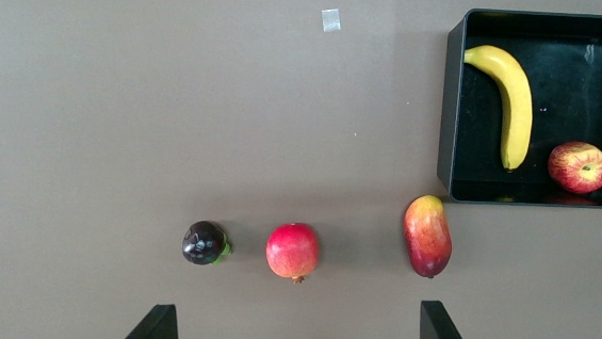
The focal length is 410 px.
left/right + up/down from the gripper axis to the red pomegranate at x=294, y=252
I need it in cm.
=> left: 3.6 cm, down: 10.7 cm
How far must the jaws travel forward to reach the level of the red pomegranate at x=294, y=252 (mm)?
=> approximately 402 mm
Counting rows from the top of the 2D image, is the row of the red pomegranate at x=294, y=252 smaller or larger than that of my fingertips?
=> smaller
